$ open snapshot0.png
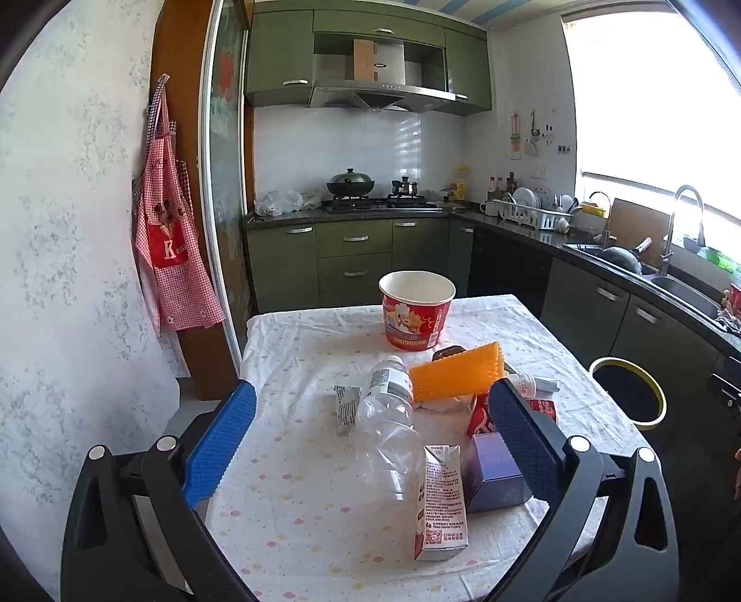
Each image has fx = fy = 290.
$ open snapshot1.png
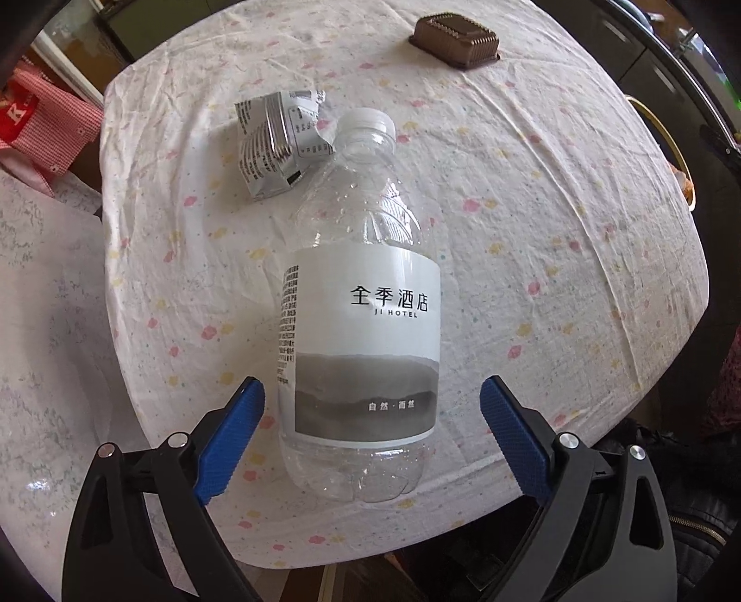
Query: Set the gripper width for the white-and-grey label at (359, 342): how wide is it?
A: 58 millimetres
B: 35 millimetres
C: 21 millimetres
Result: A
